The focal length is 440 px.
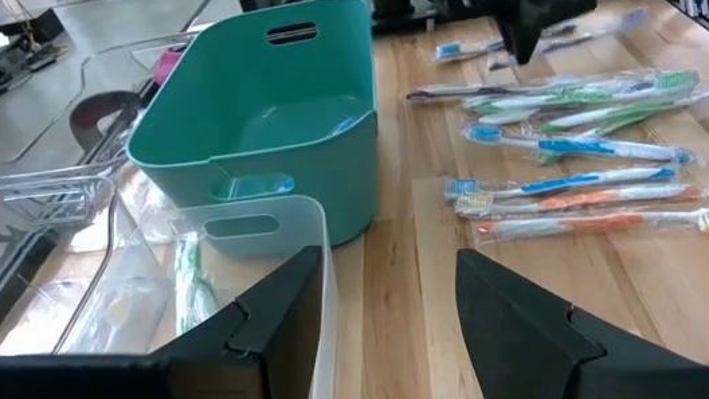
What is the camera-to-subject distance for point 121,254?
0.302 metres

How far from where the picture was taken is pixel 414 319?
313mm

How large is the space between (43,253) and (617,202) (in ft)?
1.738

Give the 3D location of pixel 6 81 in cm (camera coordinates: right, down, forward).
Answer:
(-270.2, -91.6, 330.9)

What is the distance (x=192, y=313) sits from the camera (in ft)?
1.004

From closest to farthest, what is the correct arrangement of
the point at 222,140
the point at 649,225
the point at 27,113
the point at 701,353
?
the point at 701,353
the point at 649,225
the point at 222,140
the point at 27,113

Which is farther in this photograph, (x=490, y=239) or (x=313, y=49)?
(x=313, y=49)

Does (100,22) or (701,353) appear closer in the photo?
(701,353)

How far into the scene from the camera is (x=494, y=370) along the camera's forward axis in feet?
0.273

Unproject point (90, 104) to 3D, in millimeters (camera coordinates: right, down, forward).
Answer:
(-353, -127, 573)

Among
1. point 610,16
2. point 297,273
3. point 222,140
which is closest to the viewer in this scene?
point 297,273

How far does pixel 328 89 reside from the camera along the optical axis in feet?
1.758

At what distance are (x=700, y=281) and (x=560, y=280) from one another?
0.089 metres

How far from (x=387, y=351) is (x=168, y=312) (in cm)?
18.3

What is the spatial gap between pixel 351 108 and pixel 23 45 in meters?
4.319

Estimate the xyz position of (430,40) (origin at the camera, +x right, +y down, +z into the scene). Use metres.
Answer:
(0.110, -0.229, 0.630)

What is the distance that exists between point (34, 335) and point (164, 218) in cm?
14.3

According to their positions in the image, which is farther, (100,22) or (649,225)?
(100,22)

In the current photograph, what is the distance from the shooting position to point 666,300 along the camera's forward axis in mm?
291

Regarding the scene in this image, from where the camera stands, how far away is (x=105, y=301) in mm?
359

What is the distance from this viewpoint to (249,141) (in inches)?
19.94

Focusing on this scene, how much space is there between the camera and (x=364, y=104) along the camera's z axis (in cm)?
51.9

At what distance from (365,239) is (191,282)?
0.145 meters
